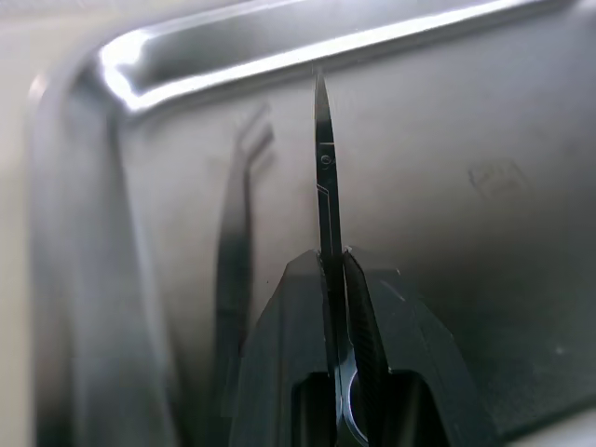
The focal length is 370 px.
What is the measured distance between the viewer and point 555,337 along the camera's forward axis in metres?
0.111

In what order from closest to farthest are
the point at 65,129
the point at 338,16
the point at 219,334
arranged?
1. the point at 219,334
2. the point at 65,129
3. the point at 338,16

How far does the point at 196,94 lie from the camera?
158 millimetres

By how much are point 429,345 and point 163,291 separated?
8.6 cm

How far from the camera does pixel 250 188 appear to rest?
146 millimetres

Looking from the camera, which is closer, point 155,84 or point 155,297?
point 155,297

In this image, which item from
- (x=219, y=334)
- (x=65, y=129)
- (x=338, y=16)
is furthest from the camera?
(x=338, y=16)

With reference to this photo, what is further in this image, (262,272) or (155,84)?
(155,84)

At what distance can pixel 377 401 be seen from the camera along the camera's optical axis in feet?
0.209

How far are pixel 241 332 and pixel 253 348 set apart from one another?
2.06 inches

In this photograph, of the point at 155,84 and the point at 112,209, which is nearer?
the point at 112,209

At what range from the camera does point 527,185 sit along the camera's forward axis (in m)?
0.140

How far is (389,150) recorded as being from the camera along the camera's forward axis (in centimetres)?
15.2

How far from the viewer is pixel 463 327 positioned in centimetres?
11.3

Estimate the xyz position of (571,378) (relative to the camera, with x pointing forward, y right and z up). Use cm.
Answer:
(10.5, 7.9, -4.6)

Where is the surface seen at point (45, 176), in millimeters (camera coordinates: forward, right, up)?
(139, -98, 17)

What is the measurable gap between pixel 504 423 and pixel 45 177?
17.5cm

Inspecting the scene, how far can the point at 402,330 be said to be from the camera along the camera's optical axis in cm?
6.5

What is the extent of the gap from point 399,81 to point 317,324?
5.57 inches

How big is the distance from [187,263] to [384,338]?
8.3 cm

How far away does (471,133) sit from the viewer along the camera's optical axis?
154 mm

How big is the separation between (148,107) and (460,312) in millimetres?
141

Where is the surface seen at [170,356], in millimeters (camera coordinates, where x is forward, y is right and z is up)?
(109, -38, -40)
